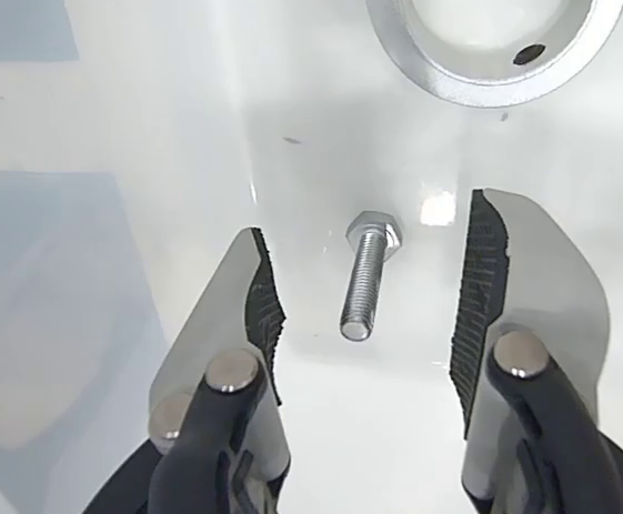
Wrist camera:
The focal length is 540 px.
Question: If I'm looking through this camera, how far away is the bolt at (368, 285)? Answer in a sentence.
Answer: From the look of it, the bolt at (368, 285) is 13.4 cm from the camera.

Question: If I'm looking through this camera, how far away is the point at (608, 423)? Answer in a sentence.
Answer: From the look of it, the point at (608, 423) is 17.8 cm from the camera.

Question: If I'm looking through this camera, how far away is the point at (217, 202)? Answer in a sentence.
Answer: From the look of it, the point at (217, 202) is 16.0 cm from the camera.

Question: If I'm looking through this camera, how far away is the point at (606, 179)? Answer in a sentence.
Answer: From the look of it, the point at (606, 179) is 12.5 cm from the camera.

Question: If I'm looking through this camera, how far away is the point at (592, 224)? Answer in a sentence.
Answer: From the look of it, the point at (592, 224) is 13.4 cm from the camera.

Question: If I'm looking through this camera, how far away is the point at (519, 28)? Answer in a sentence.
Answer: From the look of it, the point at (519, 28) is 11.0 cm from the camera.

